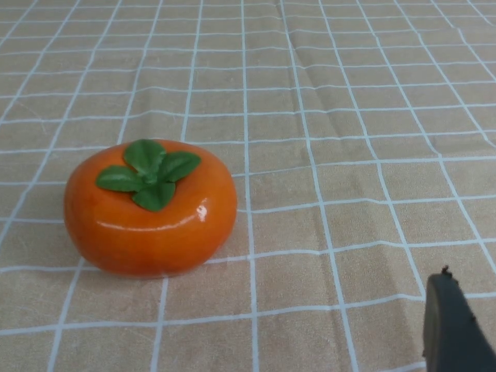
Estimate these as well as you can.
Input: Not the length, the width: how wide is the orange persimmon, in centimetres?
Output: about 8.5 cm
